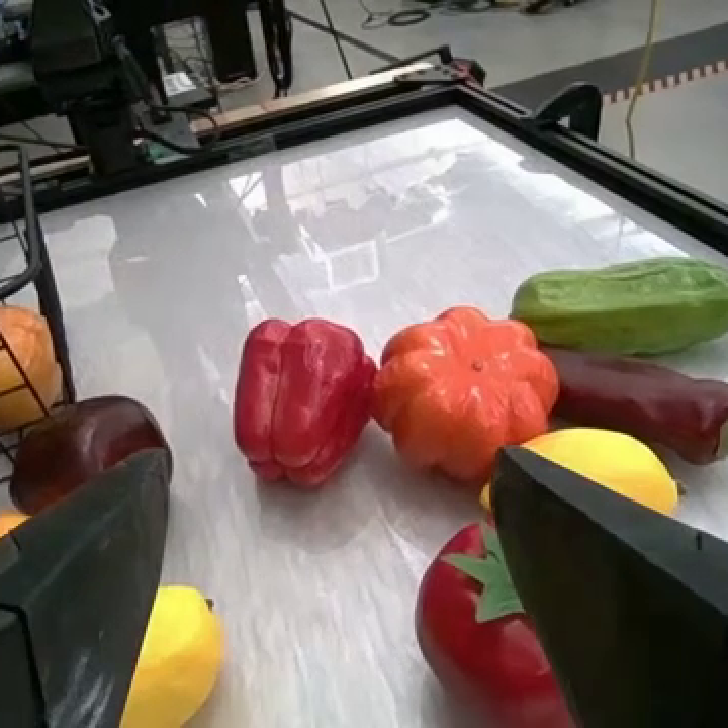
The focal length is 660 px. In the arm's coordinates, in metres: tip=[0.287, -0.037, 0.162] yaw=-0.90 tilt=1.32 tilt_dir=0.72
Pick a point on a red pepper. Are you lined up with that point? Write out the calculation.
Red pepper: at (302, 395)
Where the gripper would land if lowered straight down: below the image
Offset right in the image: about -0.016 m
Offset up in the image: about 0.166 m
Image right, in the arm's axes = (cos(yaw), sin(yaw)) = (cos(-0.90), sin(-0.90)) = (0.622, -0.783)
Image up, in the arm's axes = (-sin(yaw), cos(yaw)) = (0.783, 0.622)
Move = offset right * image right + offset up * image up = -0.016 * (0.622, -0.783) + 0.166 * (0.783, 0.622) = (0.120, 0.116) m
Target = tip + move = (0.287, -0.037) + (0.120, 0.116) = (0.407, 0.079) m
Length of the move = sqrt(0.120^2 + 0.116^2) = 0.167 m
Lined up (within 0.02 m)? 0.167 >= 0.02, so no
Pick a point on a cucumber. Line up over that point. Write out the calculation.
Cucumber: at (635, 304)
Where the gripper would land if lowered straight down: below the image
Offset right in the image: about 0.160 m
Offset up in the image: about 0.223 m
Image right, in the arm's axes = (cos(yaw), sin(yaw)) = (cos(-0.90), sin(-0.90)) = (0.622, -0.783)
Image up, in the arm's axes = (-sin(yaw), cos(yaw)) = (0.783, 0.622)
Move = offset right * image right + offset up * image up = 0.160 * (0.622, -0.783) + 0.223 * (0.783, 0.622) = (0.274, 0.013) m
Target = tip + move = (0.287, -0.037) + (0.274, 0.013) = (0.561, -0.024) m
Length of the move = sqrt(0.274^2 + 0.013^2) = 0.274 m
Already lined up (within 0.02 m)? 0.274 >= 0.02, so no
